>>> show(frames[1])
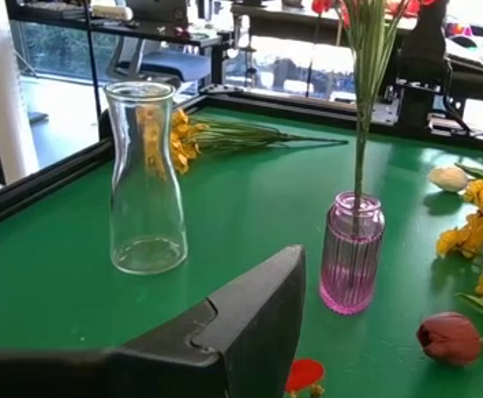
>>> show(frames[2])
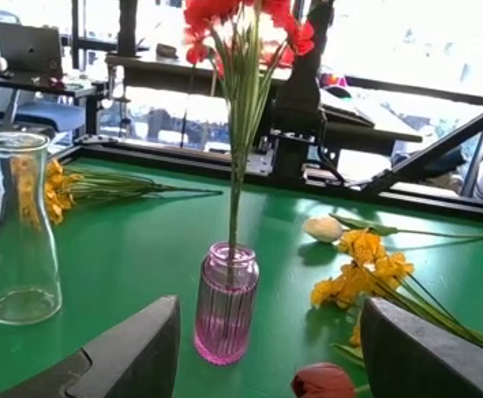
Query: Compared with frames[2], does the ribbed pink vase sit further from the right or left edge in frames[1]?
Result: Left.
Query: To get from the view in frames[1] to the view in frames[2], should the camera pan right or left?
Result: Right.
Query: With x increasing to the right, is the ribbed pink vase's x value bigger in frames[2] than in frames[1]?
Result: No.
